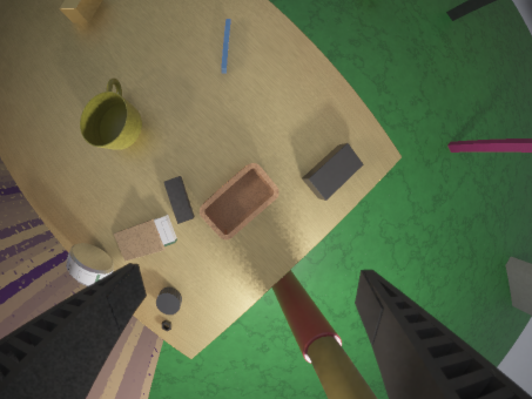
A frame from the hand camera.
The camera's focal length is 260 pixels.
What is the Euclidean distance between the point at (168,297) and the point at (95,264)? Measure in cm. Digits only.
13.8

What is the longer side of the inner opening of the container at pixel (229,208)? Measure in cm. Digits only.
10.1

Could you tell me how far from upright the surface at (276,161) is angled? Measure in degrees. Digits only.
90

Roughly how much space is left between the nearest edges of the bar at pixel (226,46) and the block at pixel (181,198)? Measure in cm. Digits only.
18.8

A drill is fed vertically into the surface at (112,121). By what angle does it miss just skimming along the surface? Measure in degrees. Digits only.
90

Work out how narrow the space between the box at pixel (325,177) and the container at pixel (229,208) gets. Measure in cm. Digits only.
5.2

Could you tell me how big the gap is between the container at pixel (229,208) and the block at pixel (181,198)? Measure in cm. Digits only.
1.6

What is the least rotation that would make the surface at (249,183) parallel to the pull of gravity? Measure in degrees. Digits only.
90

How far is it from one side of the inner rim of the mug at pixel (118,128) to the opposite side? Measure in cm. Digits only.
8.1

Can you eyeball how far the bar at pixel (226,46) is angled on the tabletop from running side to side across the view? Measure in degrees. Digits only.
90

